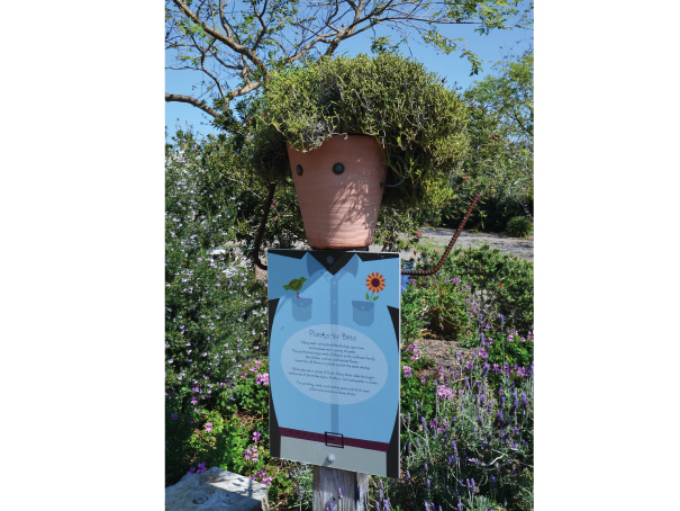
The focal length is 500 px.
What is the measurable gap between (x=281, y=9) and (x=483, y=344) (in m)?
3.81

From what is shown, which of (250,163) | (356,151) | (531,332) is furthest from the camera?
(531,332)

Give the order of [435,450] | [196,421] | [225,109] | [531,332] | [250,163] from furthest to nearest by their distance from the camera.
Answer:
[225,109]
[531,332]
[196,421]
[435,450]
[250,163]

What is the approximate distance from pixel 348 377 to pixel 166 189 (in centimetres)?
220

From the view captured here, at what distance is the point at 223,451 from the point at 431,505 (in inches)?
45.4

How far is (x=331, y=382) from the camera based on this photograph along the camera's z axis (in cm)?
161

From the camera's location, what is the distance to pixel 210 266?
10.4 ft

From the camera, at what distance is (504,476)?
6.68 feet

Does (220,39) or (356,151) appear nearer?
(356,151)

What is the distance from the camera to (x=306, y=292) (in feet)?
5.32

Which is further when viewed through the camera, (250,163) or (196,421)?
(196,421)

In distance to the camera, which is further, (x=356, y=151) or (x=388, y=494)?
(x=388, y=494)

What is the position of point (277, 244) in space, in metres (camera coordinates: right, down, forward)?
(-0.53, -0.09, 4.17)

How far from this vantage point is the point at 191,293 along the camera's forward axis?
9.87 ft

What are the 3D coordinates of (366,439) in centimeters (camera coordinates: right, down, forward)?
(9, 59, 158)

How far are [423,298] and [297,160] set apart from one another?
255cm

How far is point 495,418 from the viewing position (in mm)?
2318

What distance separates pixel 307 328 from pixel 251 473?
1309 millimetres

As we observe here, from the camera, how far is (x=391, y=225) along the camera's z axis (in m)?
3.86

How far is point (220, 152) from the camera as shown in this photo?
3.89 metres

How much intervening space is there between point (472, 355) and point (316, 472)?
1788 mm

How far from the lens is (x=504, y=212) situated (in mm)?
7979

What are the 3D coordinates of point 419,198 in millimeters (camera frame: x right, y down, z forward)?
(263, -187, 1625)
